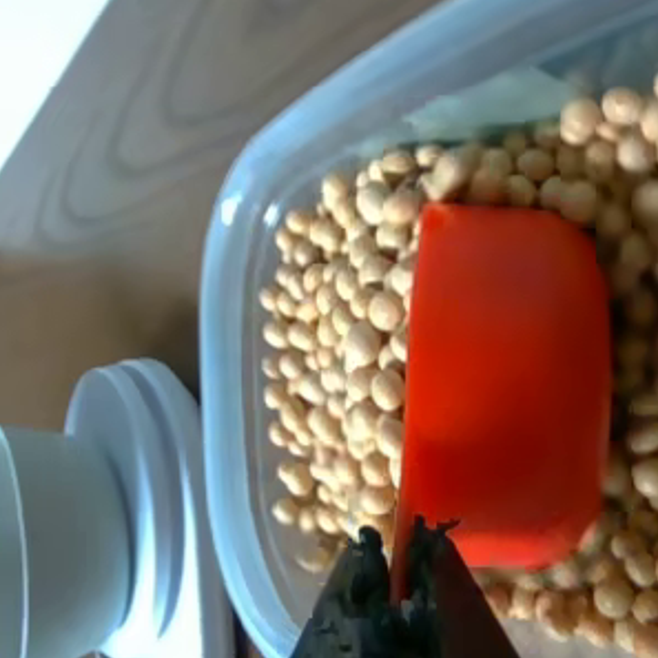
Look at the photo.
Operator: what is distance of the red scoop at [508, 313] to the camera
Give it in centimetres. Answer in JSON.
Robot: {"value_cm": 11.0}
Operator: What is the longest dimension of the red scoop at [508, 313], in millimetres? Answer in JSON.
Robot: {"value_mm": 57}
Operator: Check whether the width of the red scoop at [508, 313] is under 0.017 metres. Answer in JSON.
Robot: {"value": false}
